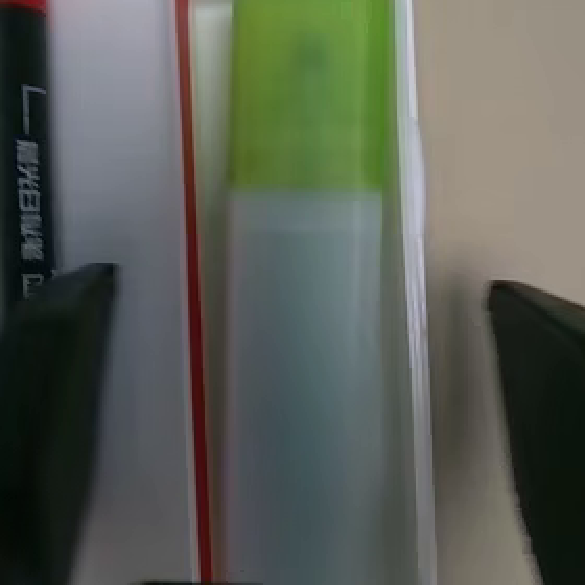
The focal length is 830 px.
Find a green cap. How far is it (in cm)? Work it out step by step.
Pixel: (310, 115)
Endpoints: (233, 83), (389, 86)
Apparent span = √((389 - 233)² + (86 - 83)²) = 156 px
Real span ≈ 2.6 cm
Depth = focal length × real span / apparent span = 830 × 2.6 / 156 = 13.8 cm
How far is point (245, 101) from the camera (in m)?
0.137
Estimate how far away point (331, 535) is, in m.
0.135
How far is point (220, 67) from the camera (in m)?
0.145
